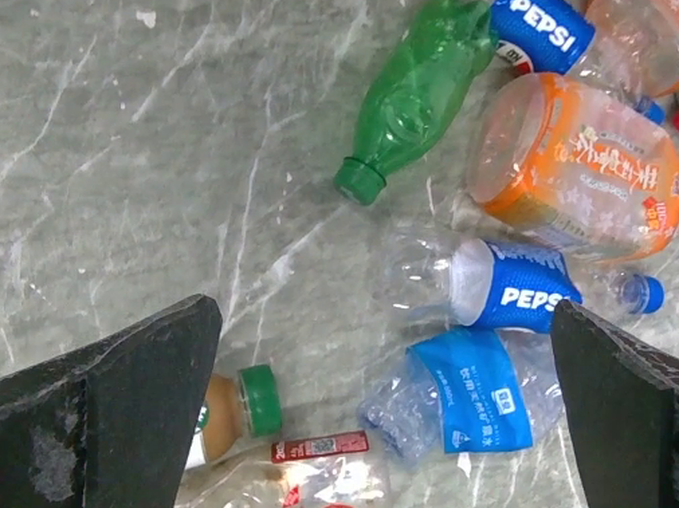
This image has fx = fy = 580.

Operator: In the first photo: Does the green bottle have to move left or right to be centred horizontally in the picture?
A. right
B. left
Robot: B
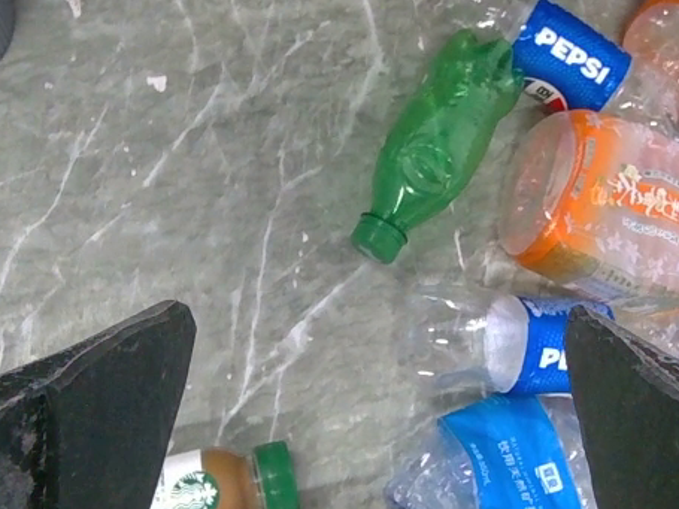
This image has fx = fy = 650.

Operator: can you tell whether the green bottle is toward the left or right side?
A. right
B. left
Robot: A
